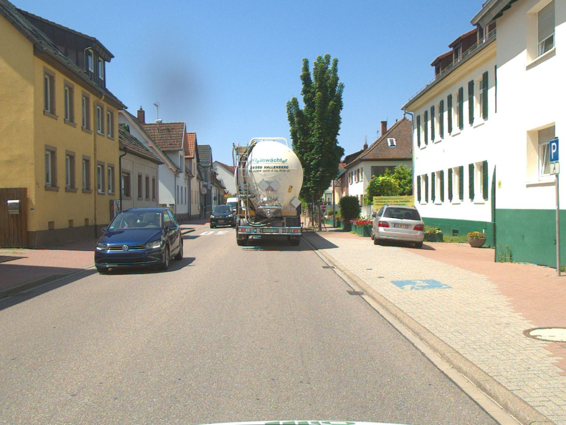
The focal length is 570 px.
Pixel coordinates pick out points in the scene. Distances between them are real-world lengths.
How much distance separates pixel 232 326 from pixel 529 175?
386 inches

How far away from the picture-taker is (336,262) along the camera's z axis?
1571 cm

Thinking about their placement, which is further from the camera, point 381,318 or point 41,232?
point 41,232

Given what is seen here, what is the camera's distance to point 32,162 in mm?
20157

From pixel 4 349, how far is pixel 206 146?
72.6 meters

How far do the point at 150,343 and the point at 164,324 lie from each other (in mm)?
1036

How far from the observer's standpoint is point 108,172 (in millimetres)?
29410

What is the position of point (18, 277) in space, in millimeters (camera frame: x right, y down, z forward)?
(-5837, 1375, 12603)

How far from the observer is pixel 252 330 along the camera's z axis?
23.8ft

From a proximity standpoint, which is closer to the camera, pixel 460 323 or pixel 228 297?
pixel 460 323

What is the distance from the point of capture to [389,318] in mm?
8159

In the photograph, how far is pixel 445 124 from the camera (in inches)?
1204

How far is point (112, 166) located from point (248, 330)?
81.3ft

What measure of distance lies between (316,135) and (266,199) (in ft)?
36.5

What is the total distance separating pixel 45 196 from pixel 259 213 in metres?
8.00

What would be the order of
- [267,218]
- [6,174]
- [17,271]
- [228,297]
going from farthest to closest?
1. [267,218]
2. [6,174]
3. [17,271]
4. [228,297]

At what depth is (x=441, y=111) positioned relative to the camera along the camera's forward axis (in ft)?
102

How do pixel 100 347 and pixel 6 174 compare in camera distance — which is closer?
pixel 100 347

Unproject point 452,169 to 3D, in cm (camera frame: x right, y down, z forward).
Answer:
(869, -209, 2930)

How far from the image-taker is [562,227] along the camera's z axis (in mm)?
12440

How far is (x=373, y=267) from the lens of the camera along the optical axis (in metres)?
14.3

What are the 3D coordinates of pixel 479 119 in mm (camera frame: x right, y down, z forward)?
(8772, -3927, 25514)

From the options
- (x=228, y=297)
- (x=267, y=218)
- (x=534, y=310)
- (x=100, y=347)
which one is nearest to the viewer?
(x=100, y=347)
